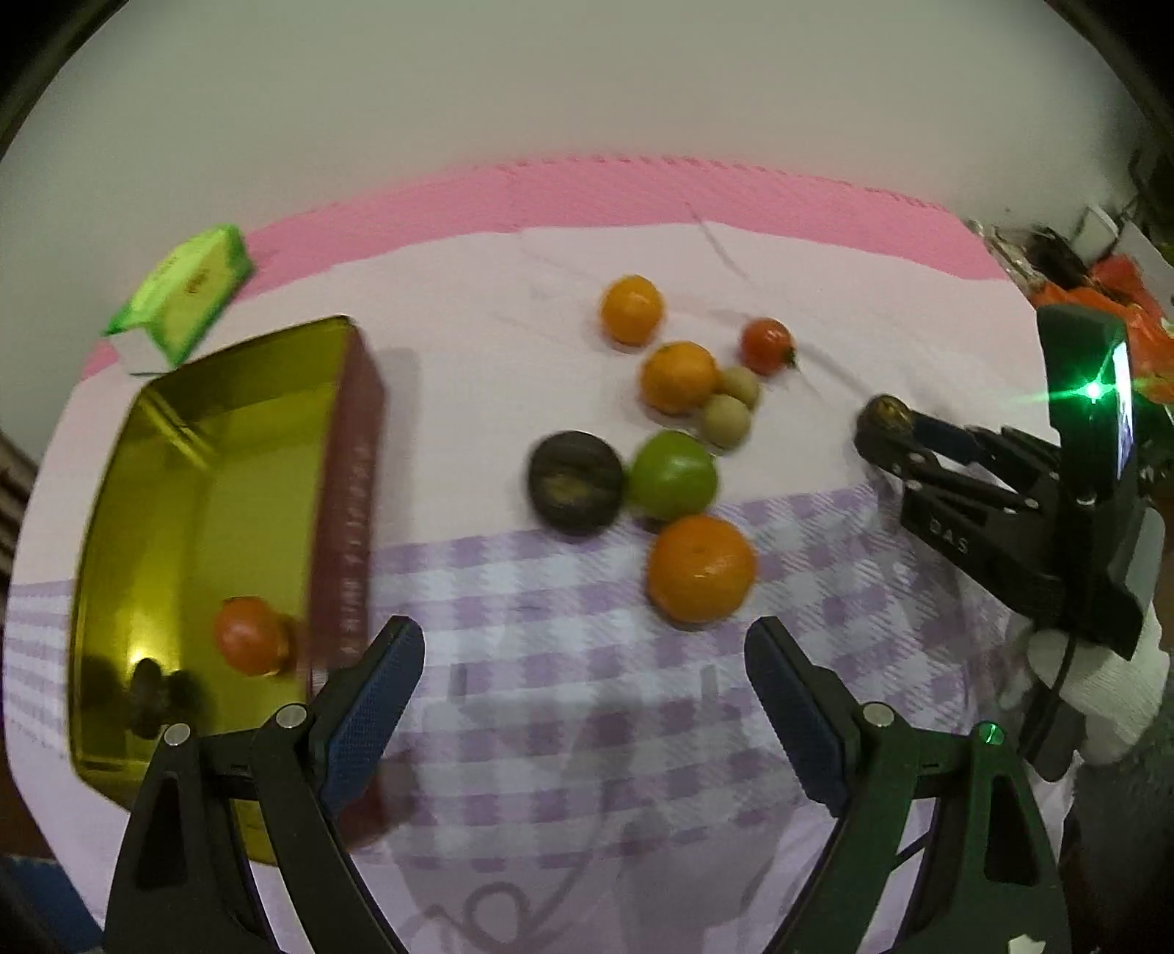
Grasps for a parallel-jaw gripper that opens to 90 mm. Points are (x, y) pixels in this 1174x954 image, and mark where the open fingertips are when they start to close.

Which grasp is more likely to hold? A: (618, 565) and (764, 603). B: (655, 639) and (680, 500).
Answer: A

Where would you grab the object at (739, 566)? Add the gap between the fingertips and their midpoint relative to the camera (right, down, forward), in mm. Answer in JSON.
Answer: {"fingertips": [[627, 548], [759, 608]], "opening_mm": 58, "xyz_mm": [43, 32, 173]}

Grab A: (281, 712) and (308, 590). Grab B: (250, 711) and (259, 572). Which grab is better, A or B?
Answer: B

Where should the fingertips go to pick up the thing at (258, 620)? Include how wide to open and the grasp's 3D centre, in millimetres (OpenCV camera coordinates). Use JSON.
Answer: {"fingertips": [[252, 700], [278, 582]], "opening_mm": 56, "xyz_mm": [-141, 63, 156]}

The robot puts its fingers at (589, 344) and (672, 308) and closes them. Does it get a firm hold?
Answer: Yes

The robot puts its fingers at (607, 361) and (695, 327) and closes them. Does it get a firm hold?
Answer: No

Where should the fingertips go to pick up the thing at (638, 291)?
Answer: [[580, 317], [679, 329]]

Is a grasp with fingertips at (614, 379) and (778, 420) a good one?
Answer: Yes

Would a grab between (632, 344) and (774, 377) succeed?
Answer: No

